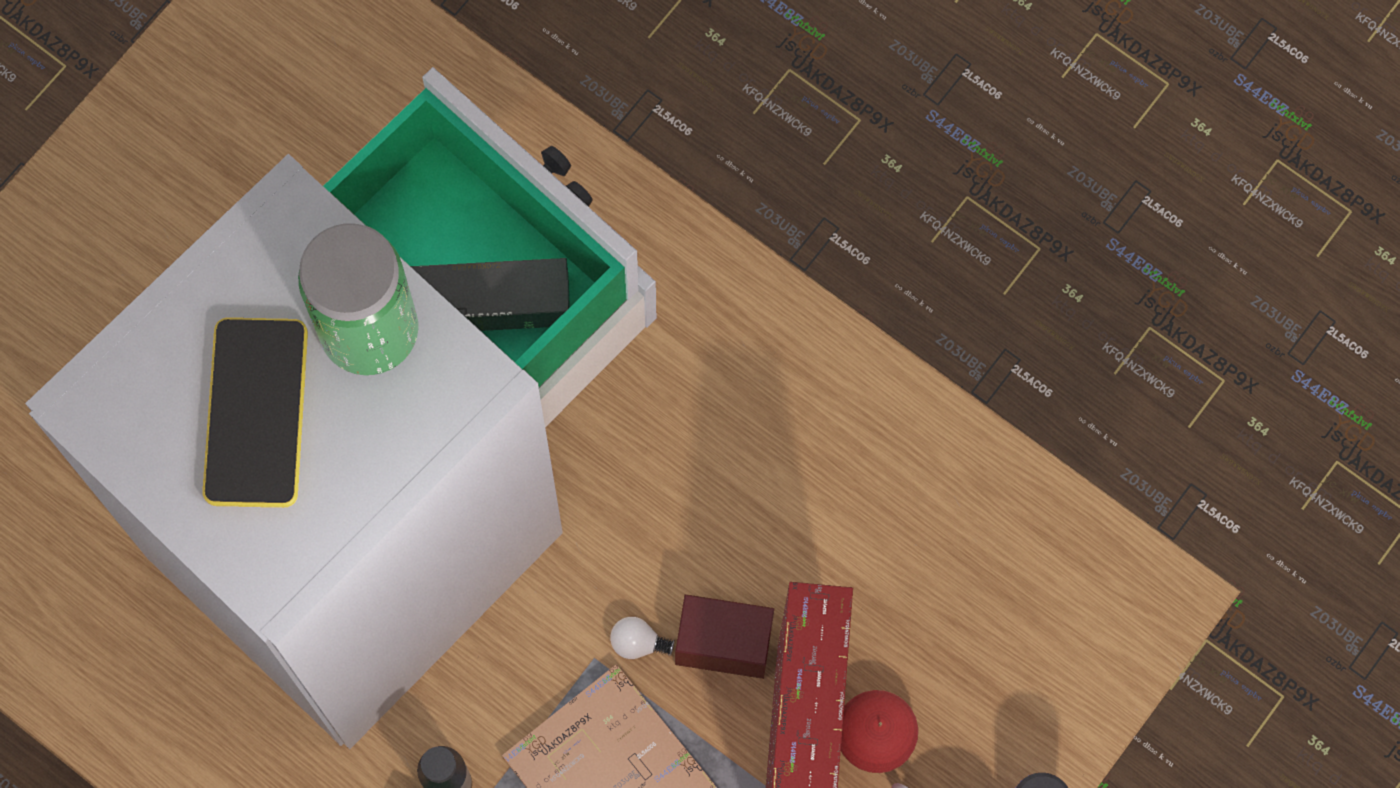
Input: checking depth order, the surface at 1136,653 or the phone at pixel 255,412 nearer the camera?
Output: the phone at pixel 255,412
Input: the bulb at pixel 637,639 vs the jar at pixel 358,299, which is further away
Output: the bulb
Input: What's the camera's distance to the block at pixel 724,636?
Output: approximately 2.55 m
Input: For the surface at 847,753 and the surface at 1167,346, which is farther from the camera?
Output: the surface at 1167,346
